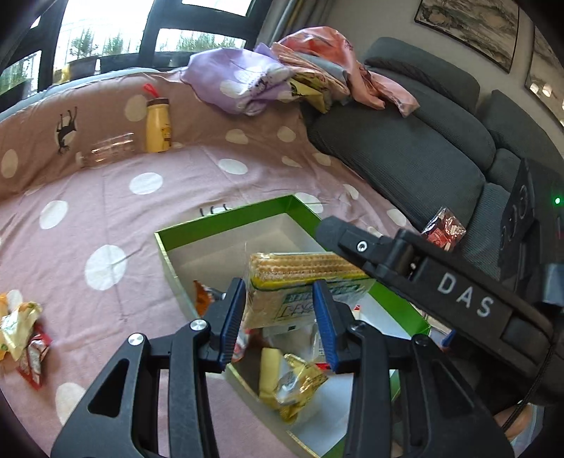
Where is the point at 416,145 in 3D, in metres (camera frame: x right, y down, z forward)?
(0.442, -0.282, 0.577)

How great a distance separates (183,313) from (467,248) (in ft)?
2.560

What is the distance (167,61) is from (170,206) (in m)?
1.118

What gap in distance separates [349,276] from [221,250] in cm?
19.9

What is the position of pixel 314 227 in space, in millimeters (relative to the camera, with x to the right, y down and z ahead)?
(44, -5, 299)

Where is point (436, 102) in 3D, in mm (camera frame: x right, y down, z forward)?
(605, -502, 572)

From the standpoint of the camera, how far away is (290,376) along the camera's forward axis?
148 mm

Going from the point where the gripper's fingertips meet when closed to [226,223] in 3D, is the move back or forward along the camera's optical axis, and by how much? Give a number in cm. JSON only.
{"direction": "forward", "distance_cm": 12.9}

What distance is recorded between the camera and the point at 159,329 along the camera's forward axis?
0.187m

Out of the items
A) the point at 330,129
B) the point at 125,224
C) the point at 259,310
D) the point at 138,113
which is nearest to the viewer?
the point at 259,310

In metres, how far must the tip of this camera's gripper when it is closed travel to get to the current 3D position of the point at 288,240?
0.214

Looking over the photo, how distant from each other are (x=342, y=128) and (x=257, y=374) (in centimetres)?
75.7

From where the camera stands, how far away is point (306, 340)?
0.749 feet

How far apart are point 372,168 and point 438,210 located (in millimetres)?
251

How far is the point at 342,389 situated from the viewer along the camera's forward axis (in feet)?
0.624

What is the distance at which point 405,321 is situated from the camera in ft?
0.738

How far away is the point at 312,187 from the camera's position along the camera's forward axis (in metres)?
0.518

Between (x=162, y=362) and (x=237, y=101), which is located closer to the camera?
(x=162, y=362)

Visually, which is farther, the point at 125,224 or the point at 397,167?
the point at 397,167

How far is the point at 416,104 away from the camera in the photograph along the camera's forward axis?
565 millimetres

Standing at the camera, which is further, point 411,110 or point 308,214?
point 411,110

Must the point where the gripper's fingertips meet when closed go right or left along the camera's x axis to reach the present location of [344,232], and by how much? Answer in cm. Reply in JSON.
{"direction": "right", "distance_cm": 3.3}

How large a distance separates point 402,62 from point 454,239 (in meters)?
0.753

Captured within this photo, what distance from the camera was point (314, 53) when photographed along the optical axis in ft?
1.920

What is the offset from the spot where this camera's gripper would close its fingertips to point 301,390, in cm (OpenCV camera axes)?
(1.5, 9.4, 0.9)

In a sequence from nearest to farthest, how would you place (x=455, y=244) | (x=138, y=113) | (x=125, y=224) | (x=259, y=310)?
(x=259, y=310), (x=125, y=224), (x=138, y=113), (x=455, y=244)

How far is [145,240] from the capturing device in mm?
257
